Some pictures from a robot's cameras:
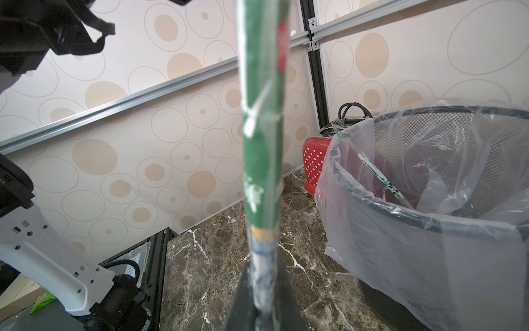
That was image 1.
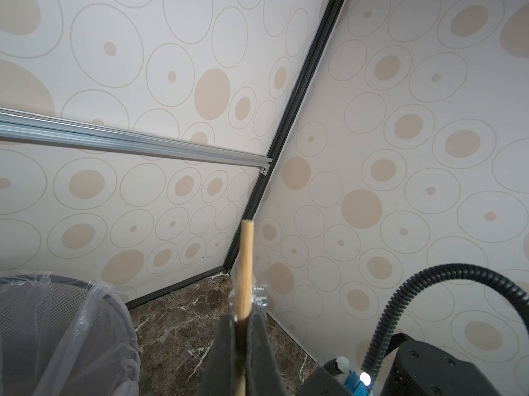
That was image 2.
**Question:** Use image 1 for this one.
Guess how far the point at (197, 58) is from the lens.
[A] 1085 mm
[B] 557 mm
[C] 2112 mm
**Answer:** [B]

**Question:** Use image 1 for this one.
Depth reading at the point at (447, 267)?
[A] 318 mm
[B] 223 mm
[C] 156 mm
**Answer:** [C]

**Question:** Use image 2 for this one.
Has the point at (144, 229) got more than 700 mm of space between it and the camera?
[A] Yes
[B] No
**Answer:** [B]

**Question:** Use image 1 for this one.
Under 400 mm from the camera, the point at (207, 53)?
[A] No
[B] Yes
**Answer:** [A]

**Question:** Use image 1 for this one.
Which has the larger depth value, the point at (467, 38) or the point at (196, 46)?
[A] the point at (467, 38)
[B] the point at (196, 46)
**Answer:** [B]

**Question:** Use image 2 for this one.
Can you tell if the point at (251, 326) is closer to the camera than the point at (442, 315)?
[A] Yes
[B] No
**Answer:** [A]

